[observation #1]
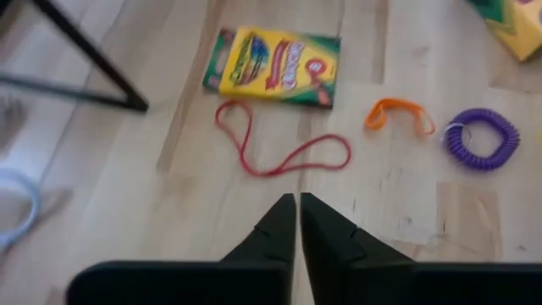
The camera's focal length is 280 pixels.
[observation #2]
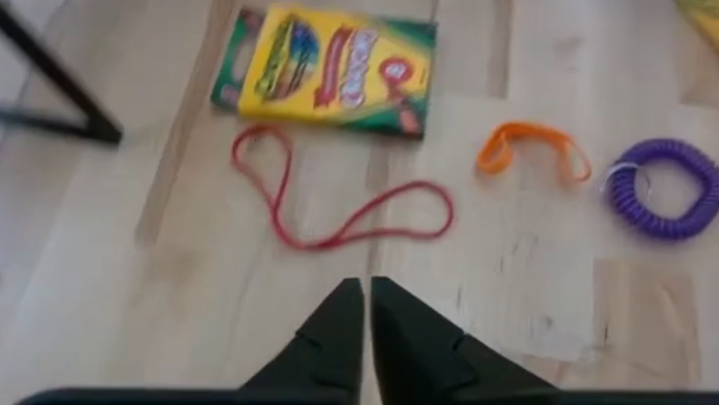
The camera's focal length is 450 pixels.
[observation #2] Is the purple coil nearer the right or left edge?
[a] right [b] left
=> [a] right
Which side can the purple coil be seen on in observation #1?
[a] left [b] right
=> [b] right
